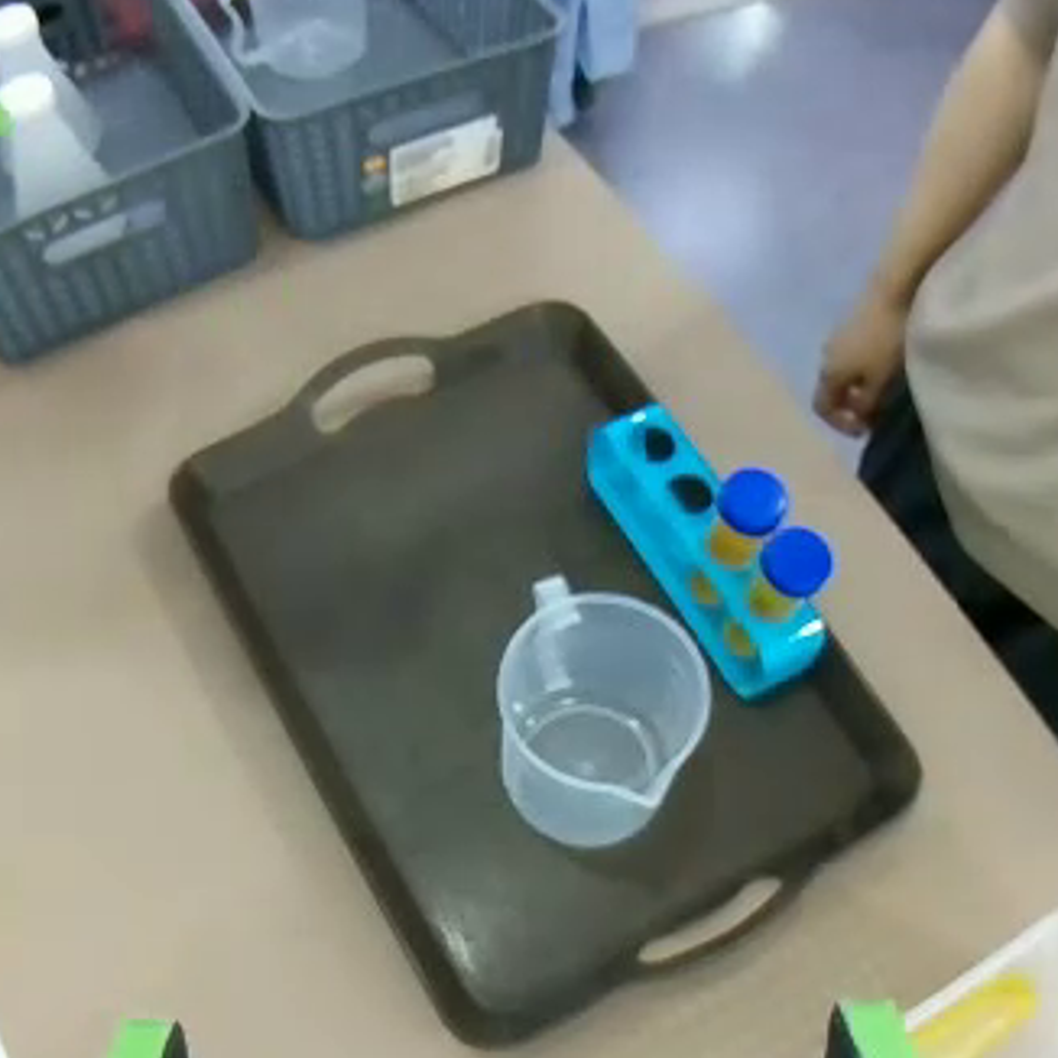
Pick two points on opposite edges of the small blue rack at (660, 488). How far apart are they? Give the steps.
Actual span ≈ 17.4 cm
Edges: (615, 420), (792, 676)
Span in the image = √((792 - 615)² + (676 - 420)²) = 311 px
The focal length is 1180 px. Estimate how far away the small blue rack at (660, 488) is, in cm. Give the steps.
Depth = focal length · actual span / span in the image = 1180 · 17.4 / 311 = 66.0 cm
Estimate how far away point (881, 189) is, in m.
2.052
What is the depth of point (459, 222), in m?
0.792
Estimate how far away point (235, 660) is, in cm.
66.1
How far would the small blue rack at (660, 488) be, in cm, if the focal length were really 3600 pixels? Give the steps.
Depth = focal length · actual span / span in the image = 3600 · 17.4 / 311 = 201.4 cm
